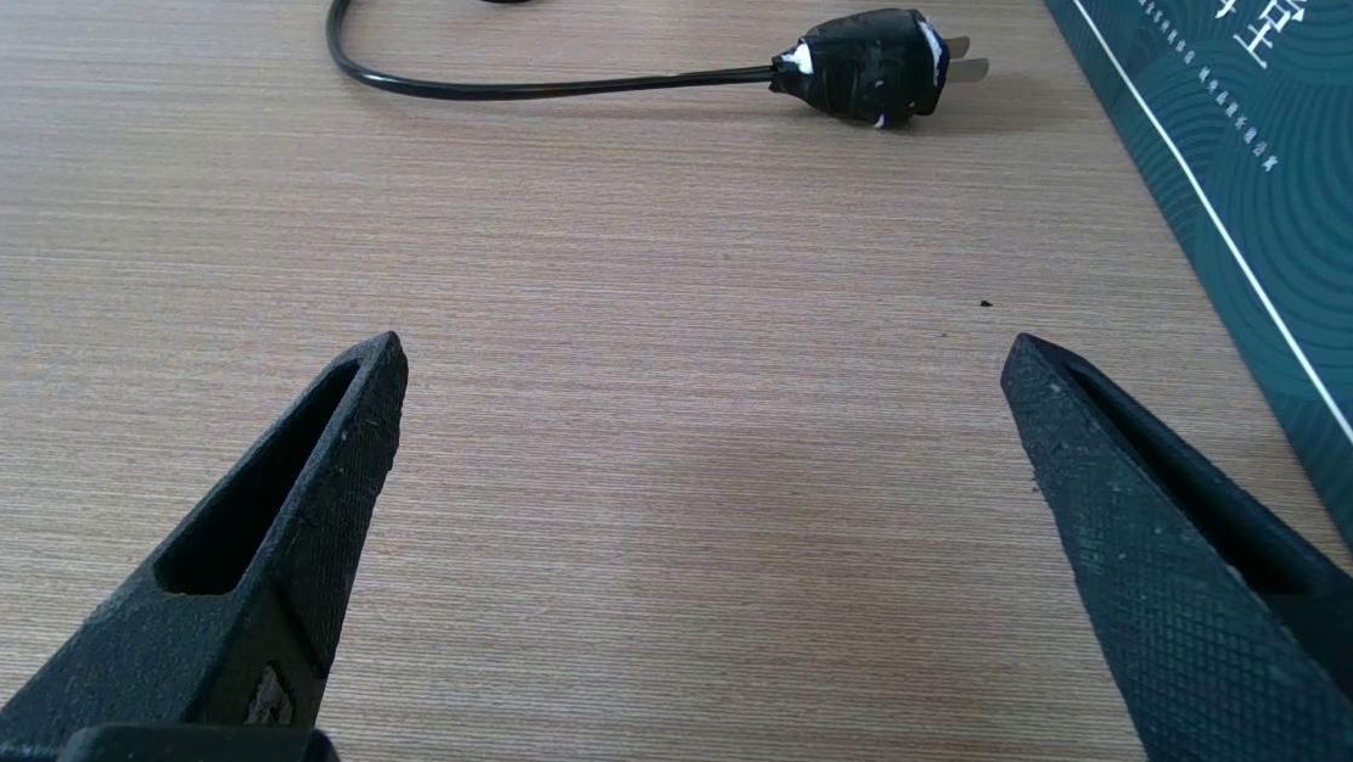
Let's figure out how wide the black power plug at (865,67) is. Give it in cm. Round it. approx. 3 cm
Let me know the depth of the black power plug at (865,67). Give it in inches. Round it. approx. 8 in
